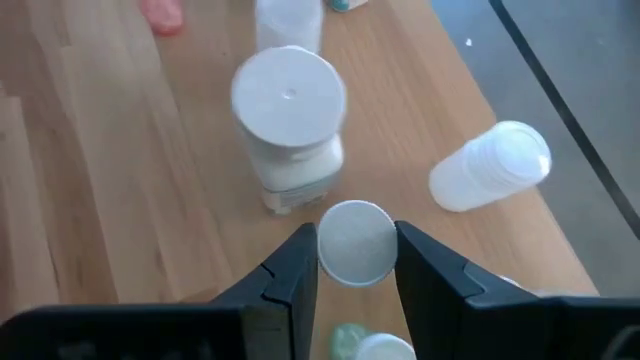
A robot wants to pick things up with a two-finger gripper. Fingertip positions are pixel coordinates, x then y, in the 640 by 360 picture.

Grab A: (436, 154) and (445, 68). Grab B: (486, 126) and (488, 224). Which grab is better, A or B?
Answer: B

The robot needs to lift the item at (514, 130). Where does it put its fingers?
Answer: [[456, 128], [509, 217]]

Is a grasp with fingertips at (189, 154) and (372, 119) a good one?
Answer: Yes

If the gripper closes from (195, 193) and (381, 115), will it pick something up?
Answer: Yes

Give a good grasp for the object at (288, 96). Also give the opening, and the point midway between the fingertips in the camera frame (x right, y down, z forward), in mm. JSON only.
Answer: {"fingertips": [[212, 131], [366, 147]], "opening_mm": 65, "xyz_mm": [-14, -17, 136]}

